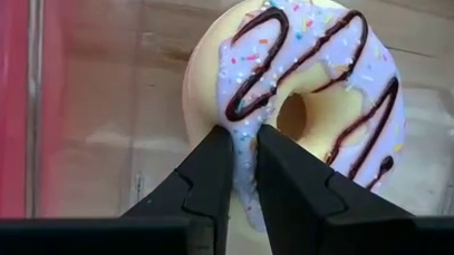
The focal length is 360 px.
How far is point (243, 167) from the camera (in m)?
0.10
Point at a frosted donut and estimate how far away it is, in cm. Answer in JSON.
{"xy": [288, 46], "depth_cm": 10.6}
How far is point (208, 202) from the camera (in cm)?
6.3
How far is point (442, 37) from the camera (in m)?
0.16
